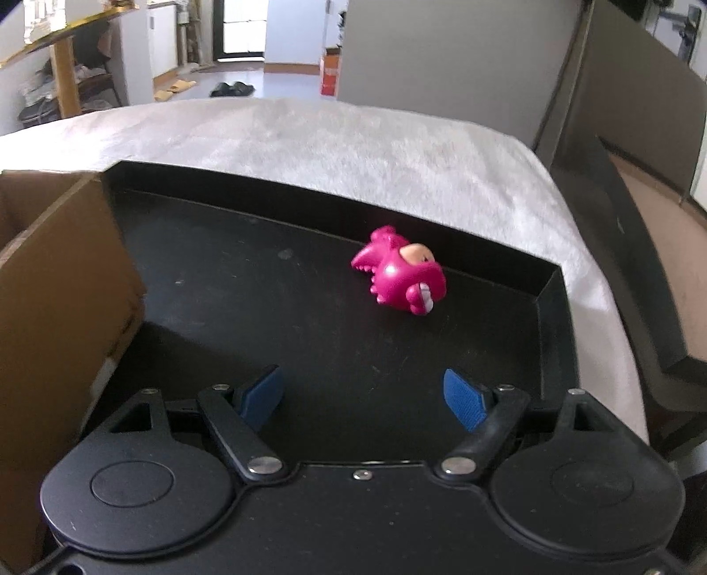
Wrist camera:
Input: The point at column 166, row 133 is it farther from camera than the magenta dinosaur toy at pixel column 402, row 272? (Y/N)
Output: Y
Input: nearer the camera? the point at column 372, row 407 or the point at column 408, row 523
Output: the point at column 408, row 523
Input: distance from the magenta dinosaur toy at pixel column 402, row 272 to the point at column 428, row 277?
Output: 0.6 inches
